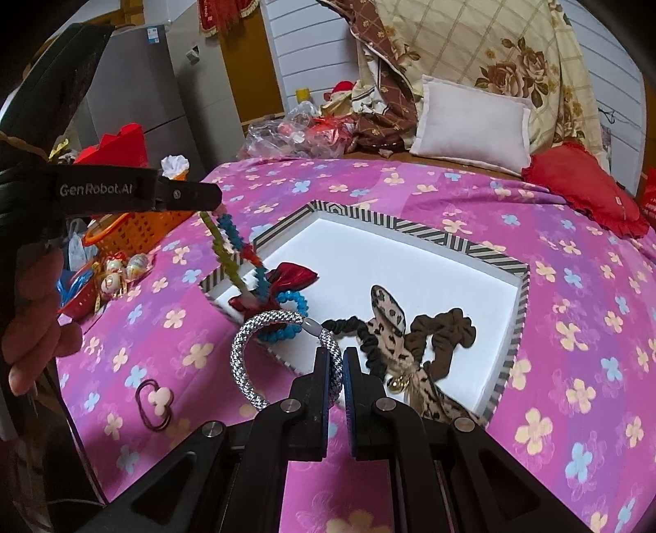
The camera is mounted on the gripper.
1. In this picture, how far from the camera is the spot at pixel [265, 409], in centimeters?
Approximately 7.3 cm.
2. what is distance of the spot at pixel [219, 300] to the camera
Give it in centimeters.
Approximately 31.1 cm.
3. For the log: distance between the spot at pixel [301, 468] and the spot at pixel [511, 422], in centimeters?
They're about 17.7 cm apart.
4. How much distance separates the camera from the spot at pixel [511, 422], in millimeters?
150 mm.
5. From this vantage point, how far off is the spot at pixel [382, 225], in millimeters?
Its depth is about 331 mm.
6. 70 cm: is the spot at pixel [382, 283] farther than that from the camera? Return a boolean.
false
